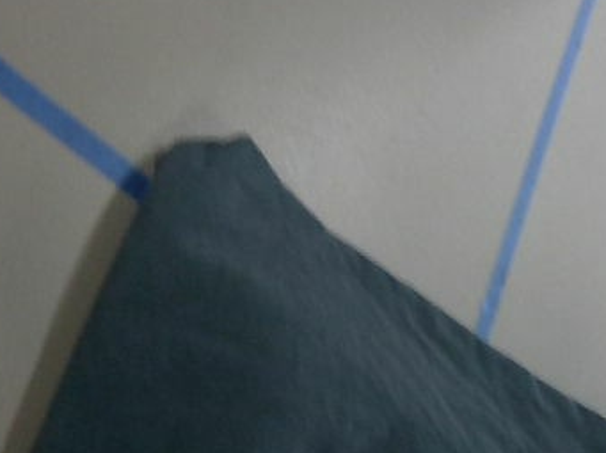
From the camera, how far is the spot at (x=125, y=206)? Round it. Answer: Around 28 cm.
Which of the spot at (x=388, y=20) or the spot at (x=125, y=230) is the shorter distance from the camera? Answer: Pretty sure it's the spot at (x=125, y=230).
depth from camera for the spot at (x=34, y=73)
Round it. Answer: About 27 cm from the camera.
